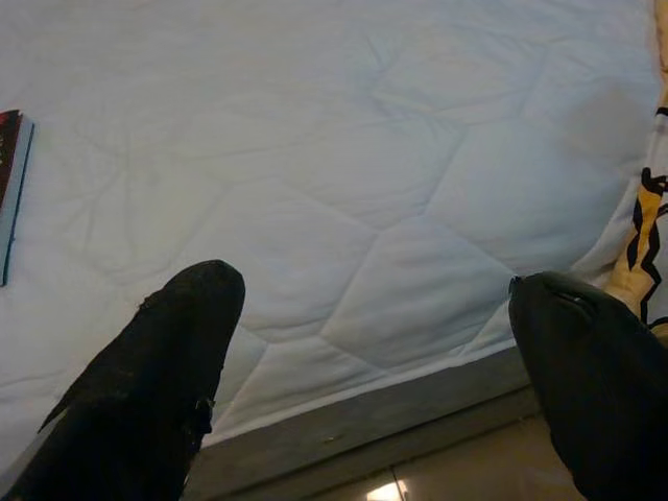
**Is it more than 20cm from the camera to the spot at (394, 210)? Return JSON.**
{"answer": true}

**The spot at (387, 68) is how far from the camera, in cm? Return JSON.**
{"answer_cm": 35.7}

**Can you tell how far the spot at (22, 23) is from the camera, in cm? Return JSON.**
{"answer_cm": 53.7}

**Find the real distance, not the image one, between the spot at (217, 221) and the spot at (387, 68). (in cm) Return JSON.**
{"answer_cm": 19.3}

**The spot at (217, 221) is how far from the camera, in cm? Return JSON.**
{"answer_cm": 31.7}

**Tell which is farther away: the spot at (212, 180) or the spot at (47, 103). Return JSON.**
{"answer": "spot at (47, 103)"}

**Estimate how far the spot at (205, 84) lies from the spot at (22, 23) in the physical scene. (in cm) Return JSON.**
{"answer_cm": 33.9}

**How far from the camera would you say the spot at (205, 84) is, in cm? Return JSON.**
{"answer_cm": 39.6}

